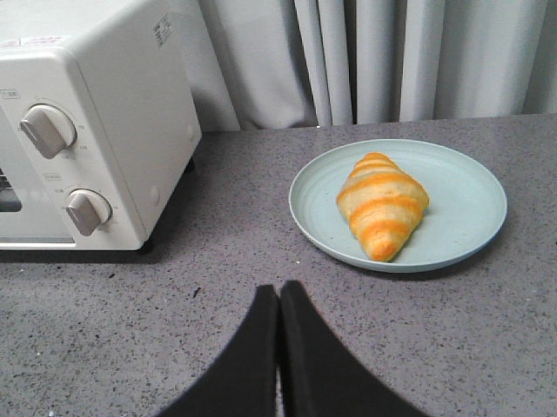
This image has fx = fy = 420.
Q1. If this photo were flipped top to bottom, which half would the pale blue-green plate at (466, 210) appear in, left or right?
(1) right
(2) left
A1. (1) right

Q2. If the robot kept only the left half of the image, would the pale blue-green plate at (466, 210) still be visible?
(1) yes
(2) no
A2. (2) no

